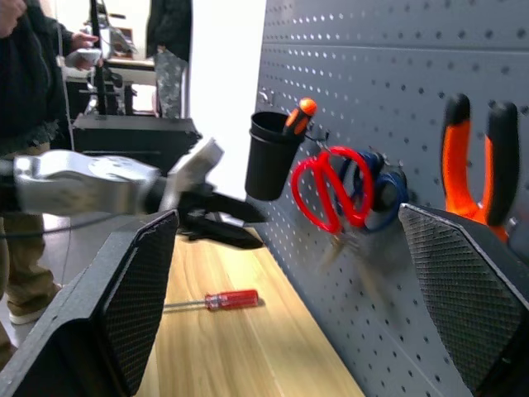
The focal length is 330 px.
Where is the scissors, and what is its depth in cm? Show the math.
Pixel: (318, 165)
Endpoints: (318, 156), (353, 227)
Span in pixels = sqrt((353 - 318)^2 + (227 - 156)^2) = 79 px
True span ≈ 8.4 cm
Distance from the camera = focal length * true span / span in pixels = 330 * 8.4 / 79 = 35.1 cm
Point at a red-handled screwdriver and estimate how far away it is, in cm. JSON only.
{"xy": [234, 299], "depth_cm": 51.8}
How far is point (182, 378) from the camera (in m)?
0.398
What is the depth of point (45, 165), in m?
0.338
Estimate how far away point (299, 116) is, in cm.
40.6
